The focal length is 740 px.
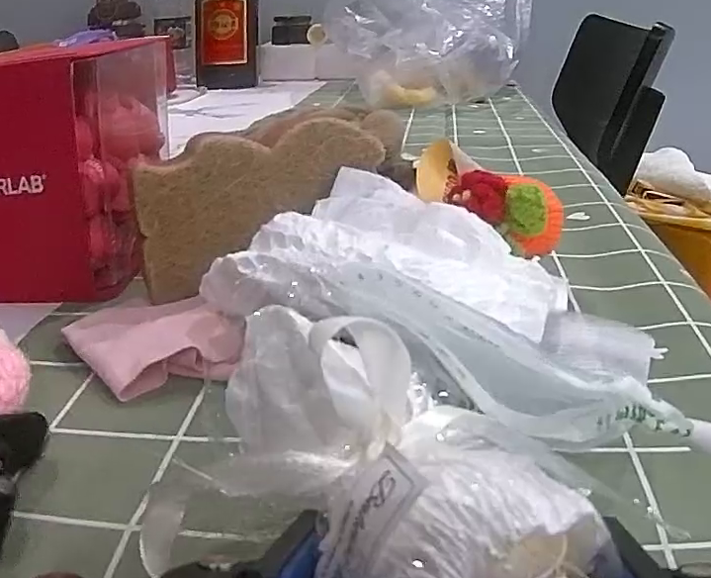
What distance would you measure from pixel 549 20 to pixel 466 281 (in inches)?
43.54

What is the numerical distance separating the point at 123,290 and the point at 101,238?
31 millimetres

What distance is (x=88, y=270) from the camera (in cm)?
34.4

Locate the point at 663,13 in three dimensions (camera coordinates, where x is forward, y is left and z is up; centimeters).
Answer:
(116.7, -52.5, 50.2)

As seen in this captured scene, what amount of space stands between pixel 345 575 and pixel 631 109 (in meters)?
0.71

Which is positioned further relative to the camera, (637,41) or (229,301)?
(637,41)

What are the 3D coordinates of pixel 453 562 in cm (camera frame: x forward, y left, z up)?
(10.3, -1.4, -4.0)

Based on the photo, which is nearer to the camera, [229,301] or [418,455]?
[418,455]

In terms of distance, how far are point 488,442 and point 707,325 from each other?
8.68 inches

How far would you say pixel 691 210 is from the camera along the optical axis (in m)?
0.99

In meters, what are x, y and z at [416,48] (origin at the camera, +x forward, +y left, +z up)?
(0.853, -0.067, 0.289)

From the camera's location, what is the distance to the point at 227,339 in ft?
0.94

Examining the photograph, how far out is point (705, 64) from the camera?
1194 mm

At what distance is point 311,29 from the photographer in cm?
115.3

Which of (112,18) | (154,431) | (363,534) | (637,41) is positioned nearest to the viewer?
(363,534)

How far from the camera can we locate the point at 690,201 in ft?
3.33

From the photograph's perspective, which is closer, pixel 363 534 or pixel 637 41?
pixel 363 534

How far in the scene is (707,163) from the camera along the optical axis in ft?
4.14

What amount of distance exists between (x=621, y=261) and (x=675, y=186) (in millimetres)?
740

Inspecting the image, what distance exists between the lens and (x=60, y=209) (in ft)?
1.09

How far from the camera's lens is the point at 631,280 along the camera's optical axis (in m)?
0.36

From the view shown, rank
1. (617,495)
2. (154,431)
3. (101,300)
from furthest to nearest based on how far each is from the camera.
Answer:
(101,300) → (154,431) → (617,495)

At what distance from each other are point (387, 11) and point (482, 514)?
837mm
